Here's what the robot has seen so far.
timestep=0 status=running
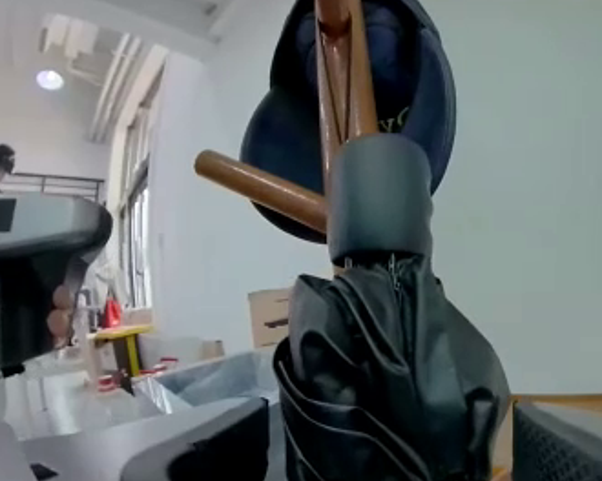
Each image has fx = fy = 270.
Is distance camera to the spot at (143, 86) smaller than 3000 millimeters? no
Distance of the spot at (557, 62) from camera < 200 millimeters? no
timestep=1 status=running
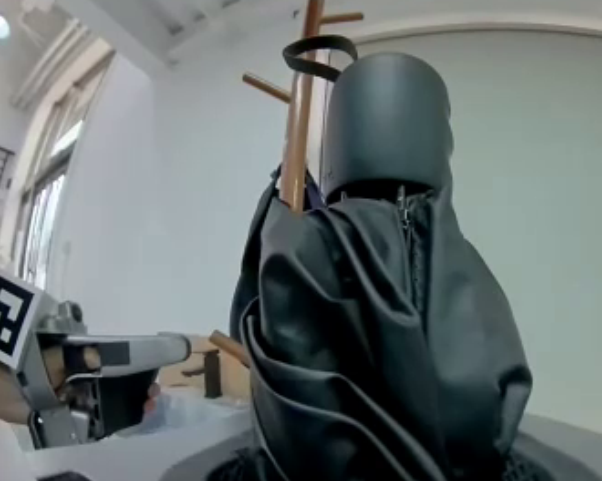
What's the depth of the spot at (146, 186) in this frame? 1678 millimeters
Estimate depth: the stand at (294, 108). 417 millimeters
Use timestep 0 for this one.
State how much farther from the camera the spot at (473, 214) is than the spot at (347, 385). 728 millimeters
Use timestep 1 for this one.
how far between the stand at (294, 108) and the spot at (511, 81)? 1407 millimeters
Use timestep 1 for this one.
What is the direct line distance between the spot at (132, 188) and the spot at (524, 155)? 2230 millimeters
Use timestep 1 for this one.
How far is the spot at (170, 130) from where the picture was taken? 1722 millimeters
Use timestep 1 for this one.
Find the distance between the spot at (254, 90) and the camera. 1476 millimeters
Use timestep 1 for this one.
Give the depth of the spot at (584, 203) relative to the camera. 793 millimeters
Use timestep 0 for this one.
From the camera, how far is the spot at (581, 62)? 530 millimeters
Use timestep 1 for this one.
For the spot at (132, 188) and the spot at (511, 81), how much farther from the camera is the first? 690 millimeters
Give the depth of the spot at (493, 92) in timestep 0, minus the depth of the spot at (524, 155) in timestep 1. -201 millimeters
